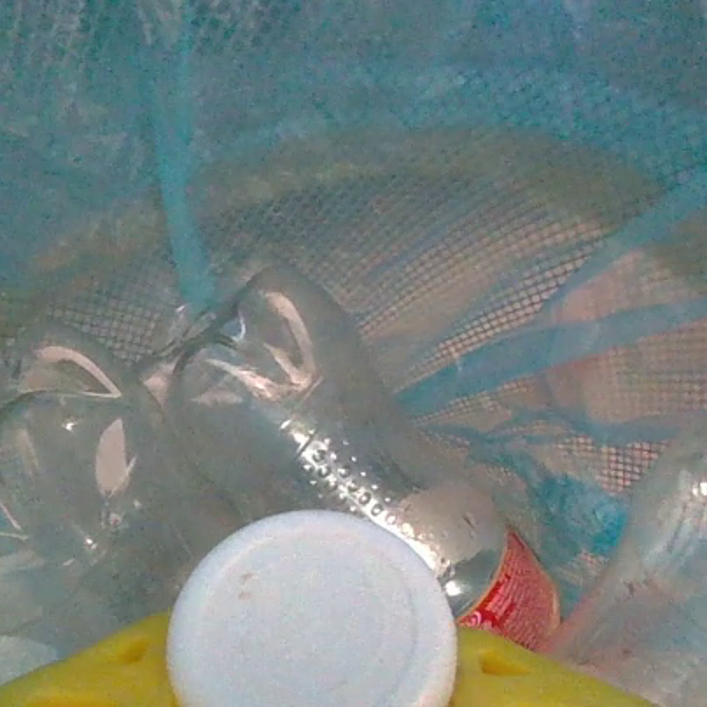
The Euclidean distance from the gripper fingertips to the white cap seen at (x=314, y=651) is 1.0 in.
